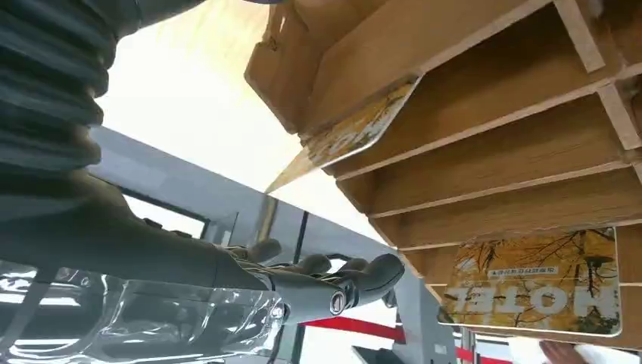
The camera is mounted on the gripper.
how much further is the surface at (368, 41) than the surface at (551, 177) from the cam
3.2 centimetres
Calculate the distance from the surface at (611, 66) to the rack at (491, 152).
4.8 centimetres
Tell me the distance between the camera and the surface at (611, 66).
7.8 centimetres
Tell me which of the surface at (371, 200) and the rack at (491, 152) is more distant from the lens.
the surface at (371, 200)
